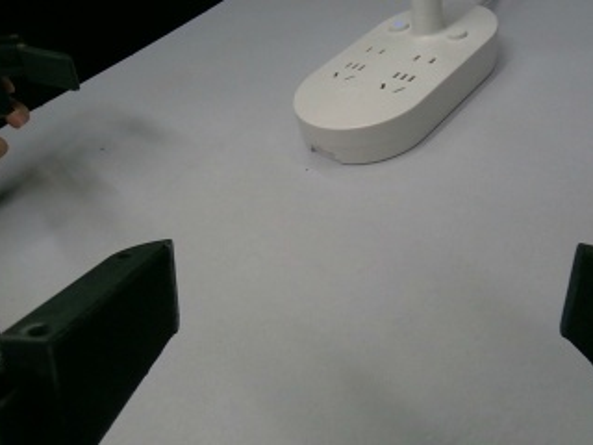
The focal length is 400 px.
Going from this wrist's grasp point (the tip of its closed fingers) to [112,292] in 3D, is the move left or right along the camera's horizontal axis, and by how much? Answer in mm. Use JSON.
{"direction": "left", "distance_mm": 49}

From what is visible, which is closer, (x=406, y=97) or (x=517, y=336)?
(x=517, y=336)

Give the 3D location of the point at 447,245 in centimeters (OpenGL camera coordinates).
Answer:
(7.9, -1.2, -20.5)

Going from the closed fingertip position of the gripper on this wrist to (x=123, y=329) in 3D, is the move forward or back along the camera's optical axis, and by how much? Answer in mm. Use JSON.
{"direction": "back", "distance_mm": 38}

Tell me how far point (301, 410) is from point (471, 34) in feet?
0.880

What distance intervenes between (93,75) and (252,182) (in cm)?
45.3

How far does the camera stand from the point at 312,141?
27.8 cm

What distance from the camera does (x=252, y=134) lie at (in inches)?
13.11

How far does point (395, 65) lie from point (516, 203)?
13.1 cm

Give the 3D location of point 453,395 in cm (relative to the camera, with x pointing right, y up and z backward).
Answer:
(6.3, -7.0, -15.8)

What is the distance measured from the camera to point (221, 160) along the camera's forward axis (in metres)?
0.322

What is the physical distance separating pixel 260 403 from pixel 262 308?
0.161ft

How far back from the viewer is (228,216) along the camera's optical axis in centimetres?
27.5

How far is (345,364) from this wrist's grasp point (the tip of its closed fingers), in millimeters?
92

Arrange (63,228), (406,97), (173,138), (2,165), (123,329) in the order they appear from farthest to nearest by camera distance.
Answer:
(2,165)
(173,138)
(63,228)
(406,97)
(123,329)

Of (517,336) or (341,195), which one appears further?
(341,195)

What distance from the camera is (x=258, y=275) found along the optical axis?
233 millimetres

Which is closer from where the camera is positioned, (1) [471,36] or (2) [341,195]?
(2) [341,195]

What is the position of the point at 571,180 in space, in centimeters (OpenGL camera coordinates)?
(14.8, 2.2, -20.5)

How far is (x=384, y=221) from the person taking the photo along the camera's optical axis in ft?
0.751

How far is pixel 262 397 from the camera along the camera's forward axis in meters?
0.185

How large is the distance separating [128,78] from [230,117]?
0.212 m

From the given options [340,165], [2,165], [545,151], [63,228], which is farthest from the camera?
[2,165]

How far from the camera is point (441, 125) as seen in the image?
0.268m

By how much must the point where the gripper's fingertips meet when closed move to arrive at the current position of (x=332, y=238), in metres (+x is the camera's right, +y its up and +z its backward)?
(0.004, -0.003, -0.122)

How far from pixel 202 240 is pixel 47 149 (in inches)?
10.67

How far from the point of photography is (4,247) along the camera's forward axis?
0.333m
